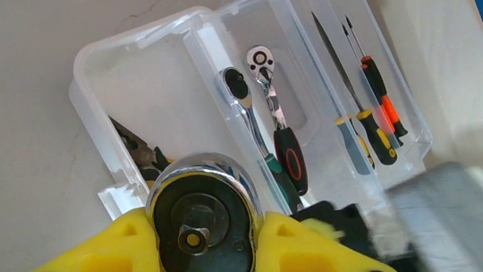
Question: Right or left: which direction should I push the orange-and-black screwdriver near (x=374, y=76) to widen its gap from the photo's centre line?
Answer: Right.

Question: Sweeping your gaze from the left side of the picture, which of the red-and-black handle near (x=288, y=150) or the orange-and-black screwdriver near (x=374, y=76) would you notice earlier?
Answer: The red-and-black handle.

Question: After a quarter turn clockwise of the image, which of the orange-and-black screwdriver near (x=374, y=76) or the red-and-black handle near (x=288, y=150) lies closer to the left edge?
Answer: The red-and-black handle.

